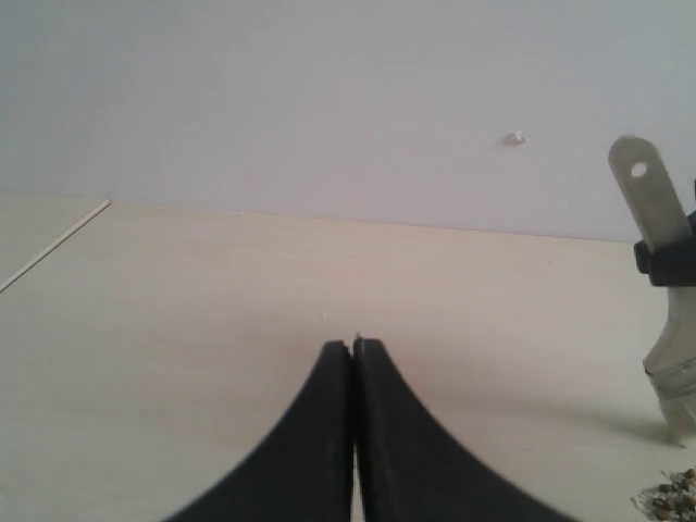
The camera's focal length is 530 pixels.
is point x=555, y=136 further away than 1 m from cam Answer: no
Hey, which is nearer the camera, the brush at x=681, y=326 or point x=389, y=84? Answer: the brush at x=681, y=326
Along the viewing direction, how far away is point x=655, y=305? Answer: 0.557 m
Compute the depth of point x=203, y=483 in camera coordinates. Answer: 0.343 m
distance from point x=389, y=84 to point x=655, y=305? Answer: 0.366 m
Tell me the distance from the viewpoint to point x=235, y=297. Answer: 0.533 m
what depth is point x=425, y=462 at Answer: 0.071 m
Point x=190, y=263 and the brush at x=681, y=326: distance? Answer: 0.460 m
